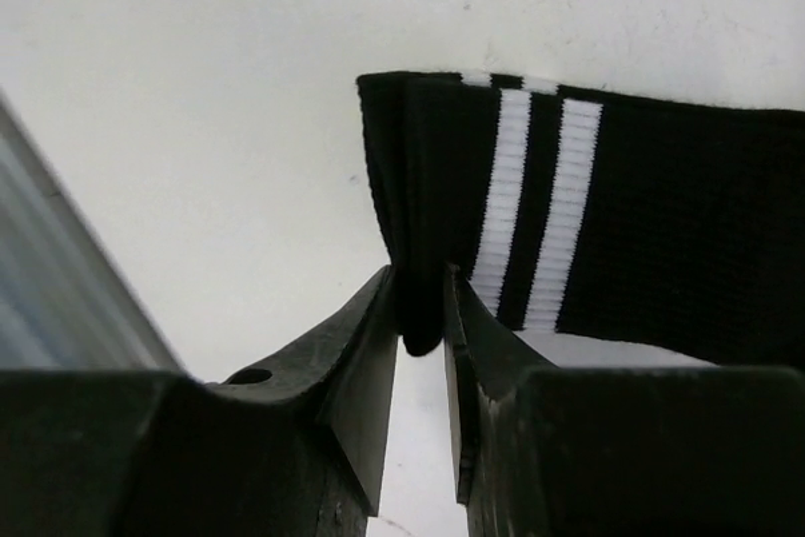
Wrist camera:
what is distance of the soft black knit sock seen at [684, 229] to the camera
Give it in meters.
0.141 m from the camera.

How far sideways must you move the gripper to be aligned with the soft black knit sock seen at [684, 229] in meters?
My estimate is 0.072 m to the right.

